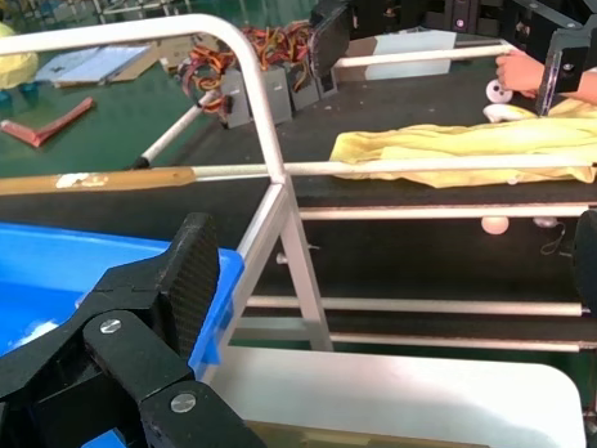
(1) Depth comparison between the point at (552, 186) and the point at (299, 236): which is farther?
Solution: The point at (552, 186) is deeper.
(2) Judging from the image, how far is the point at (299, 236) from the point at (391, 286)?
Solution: Approximately 72.0 centimeters.
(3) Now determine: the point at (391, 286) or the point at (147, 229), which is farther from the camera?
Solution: Looks like the point at (391, 286).
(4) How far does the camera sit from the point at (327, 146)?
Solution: Roughly 139.2 centimeters from the viewpoint.
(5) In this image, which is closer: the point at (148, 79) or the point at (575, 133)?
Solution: The point at (575, 133), by the look of it.
